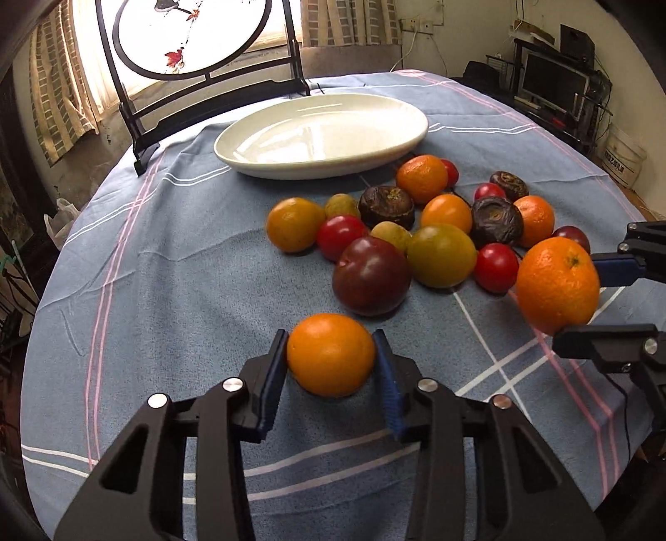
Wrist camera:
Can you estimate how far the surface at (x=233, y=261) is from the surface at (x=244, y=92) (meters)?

0.409

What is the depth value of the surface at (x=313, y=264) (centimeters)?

16.7

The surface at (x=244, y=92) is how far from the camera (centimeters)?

38.2

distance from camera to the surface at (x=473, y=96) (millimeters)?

413

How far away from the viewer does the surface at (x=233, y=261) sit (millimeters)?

176

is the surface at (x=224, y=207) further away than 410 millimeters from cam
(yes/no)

no

